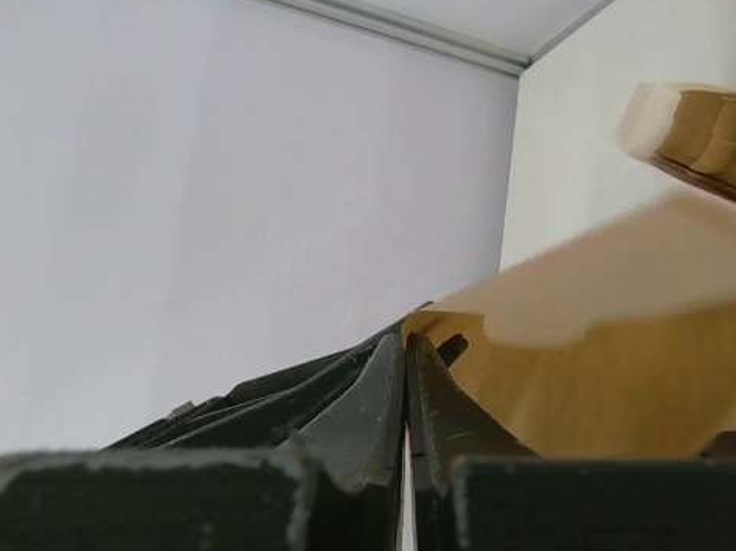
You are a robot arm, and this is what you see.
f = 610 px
Prompt: How far is point (376, 453) from me, looking through this camera (centimetres)?
Response: 7.8cm

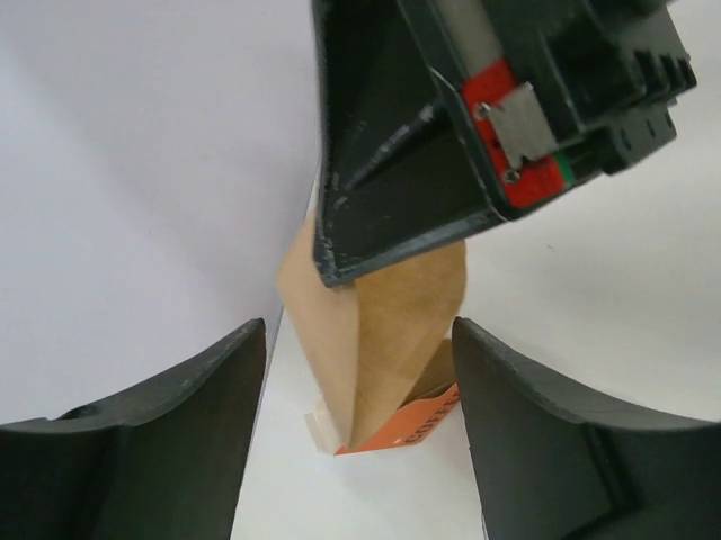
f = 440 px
Prompt: How far is point (341, 128) from me, looking through this camera (centimetres)?
Response: 11.6cm

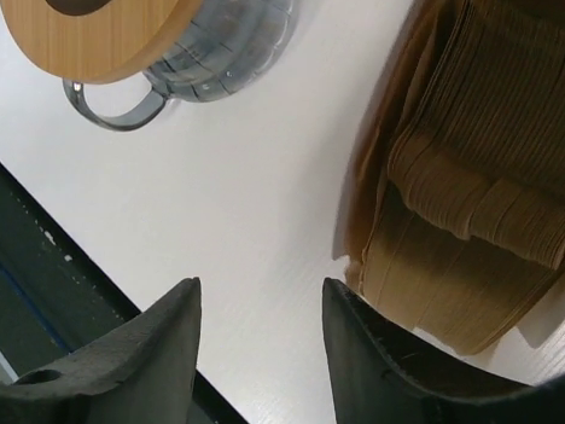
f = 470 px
Prompt: How far is point (147, 10) from me, looking through this camera (centimetres)?
Response: 17.7cm

